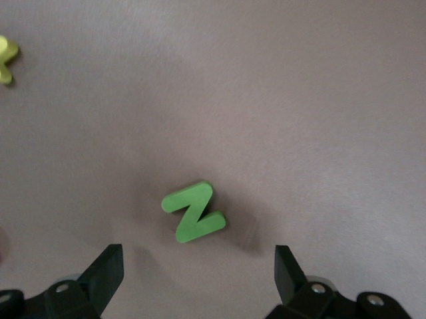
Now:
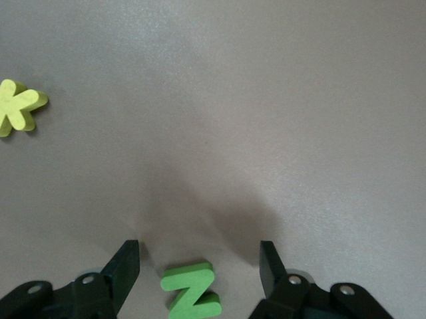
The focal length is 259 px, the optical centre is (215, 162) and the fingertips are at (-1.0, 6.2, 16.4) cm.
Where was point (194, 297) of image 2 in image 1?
[196, 213]
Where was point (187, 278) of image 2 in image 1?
[186, 196]
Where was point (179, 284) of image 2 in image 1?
[180, 204]
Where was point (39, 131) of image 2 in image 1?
[17, 82]
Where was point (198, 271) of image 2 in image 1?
[196, 187]
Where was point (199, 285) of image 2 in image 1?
[199, 201]
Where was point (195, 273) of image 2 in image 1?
[193, 189]
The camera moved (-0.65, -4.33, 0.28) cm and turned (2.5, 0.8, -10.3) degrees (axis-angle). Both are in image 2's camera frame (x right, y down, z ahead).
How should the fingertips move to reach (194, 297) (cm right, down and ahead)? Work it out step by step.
In image 1: (196, 213)
Lens distortion: small
Corrected for the turn = (196, 213) rotated by (-2.5, -0.8, 10.3) degrees = (182, 220)
Shift in y = 220 - 297 = -77 px
Pixels from centre = 220 - 162 = 58 px
Depth = (focal length · move down - pixels from centre · move ahead) / shift = (259 · (-4.33) - 58 · 0.28) / (-77) = (-1121.47 - 16.24) / (-77) = -1137.71 / (-77) = 14.8 cm
Right of the camera = (x - centre x) · depth / focal length = (194 - 215) · 14.8 / 259 = -1.2 cm
Down from the camera = (y - centre y) · depth / focal length = (297 - 162) · 14.8 / 259 = 7.7 cm
Offset = (right, down, depth) - fingertips = (-1.2, 7.7, 14.8) - (-1.0, 6.2, 16.4) = (-0.2, 1.5, -1.6) cm
Between the fingers? maybe
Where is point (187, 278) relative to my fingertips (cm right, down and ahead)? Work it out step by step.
In image 1: (186, 196)
Lens distortion: small
Corrected for the turn = (186, 196) rotated by (-2.5, -0.8, 10.3) degrees = (175, 201)
Shift in y = 201 - 278 = -77 px
Pixels from centre = 201 - 162 = 39 px
Depth = (focal length · move down - pixels from centre · move ahead) / shift = (259 · (-4.33) - 39 · 0.28) / (-77) = (-1121.47 - 10.92) / (-77) = -1132.39 / (-77) = 14.7 cm
Right of the camera = (x - centre x) · depth / focal length = (187 - 215) · 14.7 / 259 = -1.6 cm
Down from the camera = (y - centre y) · depth / focal length = (278 - 162) · 14.7 / 259 = 6.6 cm
Offset = (right, down, depth) - fingertips = (-1.6, 6.6, 14.7) - (-1.0, 6.2, 16.4) = (-0.6, 0.4, -1.7) cm
Between the fingers? yes
